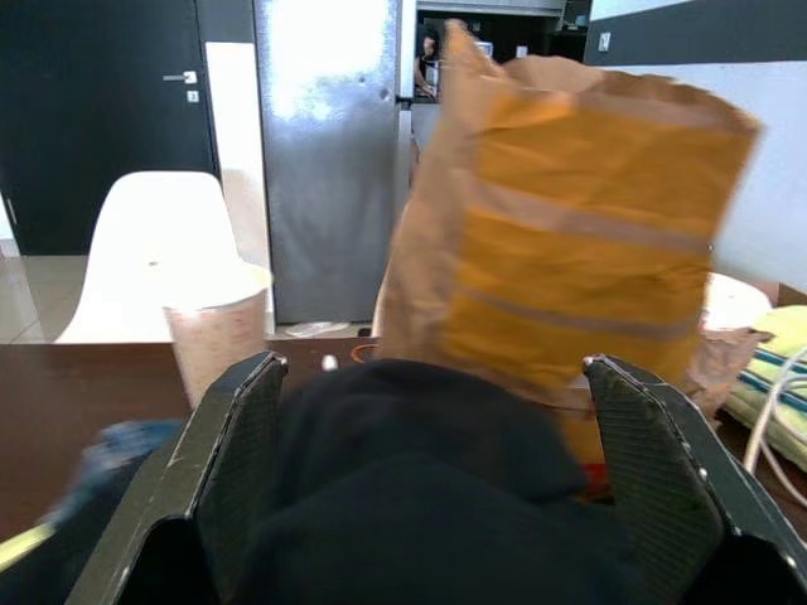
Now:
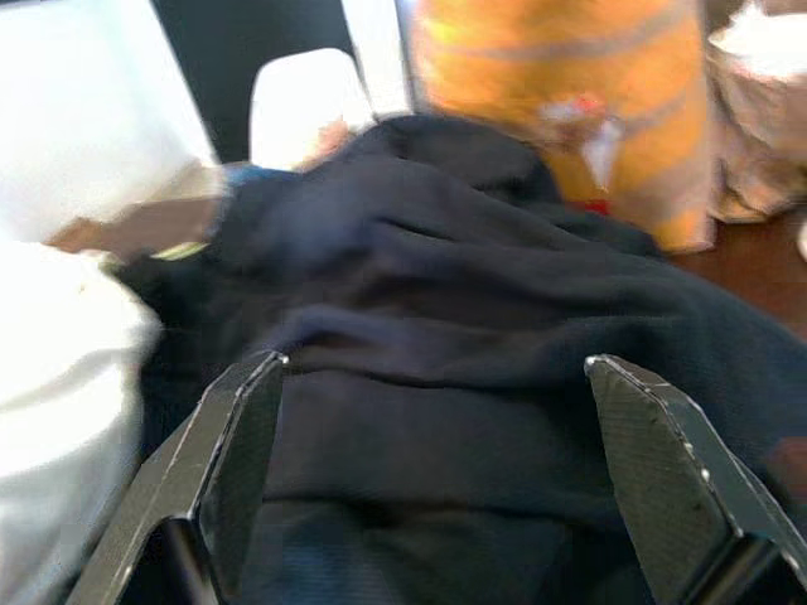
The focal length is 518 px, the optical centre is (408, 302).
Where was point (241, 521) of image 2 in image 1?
on the gripper
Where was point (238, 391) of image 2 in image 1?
on the gripper
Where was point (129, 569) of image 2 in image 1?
on the gripper
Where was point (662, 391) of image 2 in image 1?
on the gripper
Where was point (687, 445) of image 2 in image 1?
on the gripper
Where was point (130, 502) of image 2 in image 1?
on the gripper
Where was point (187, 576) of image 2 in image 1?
on the gripper
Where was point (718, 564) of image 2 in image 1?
on the gripper
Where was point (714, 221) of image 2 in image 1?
hidden
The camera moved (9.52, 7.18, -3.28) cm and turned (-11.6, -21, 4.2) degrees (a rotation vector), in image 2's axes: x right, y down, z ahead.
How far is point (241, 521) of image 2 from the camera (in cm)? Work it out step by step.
Same point in image 1: it moves with the camera, so can't triangulate
Depth ≈ 8.0 cm
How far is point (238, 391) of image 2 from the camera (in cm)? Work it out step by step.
Same point in image 1: it moves with the camera, so can't triangulate
Depth ≈ 8.6 cm
